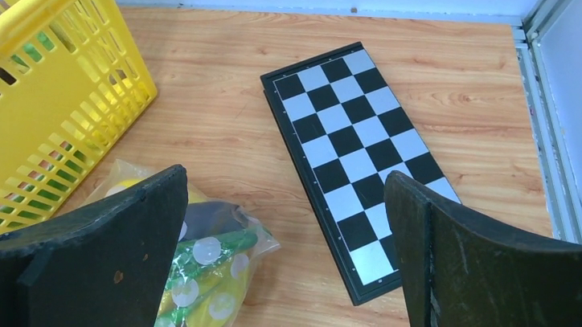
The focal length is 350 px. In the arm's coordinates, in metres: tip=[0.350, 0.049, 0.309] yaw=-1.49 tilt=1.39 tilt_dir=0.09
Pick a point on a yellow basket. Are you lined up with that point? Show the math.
Yellow basket: at (59, 87)
Spot straight below the gripper: (308, 268)
Gap right in the picture ≈ -0.251 m
Gap up in the picture ≈ 0.155 m
Picture right, in the arm's axes = (cos(yaw), sin(yaw)) = (cos(-1.49), sin(-1.49)) = (0.081, -0.997)
Picture up, in the arm's axes = (-sin(yaw), cos(yaw)) = (0.997, 0.081)
Move = gap right × picture right + gap up × picture up = -0.251 × (0.081, -0.997) + 0.155 × (0.997, 0.081) = (0.134, 0.263) m
New position = tip + move = (0.350, 0.049) + (0.134, 0.263) = (0.484, 0.312) m
Distance to move = √(0.134² + 0.263²) = 0.295 m
Lined up (within 0.02 m)? 0.295 ≥ 0.02, so no
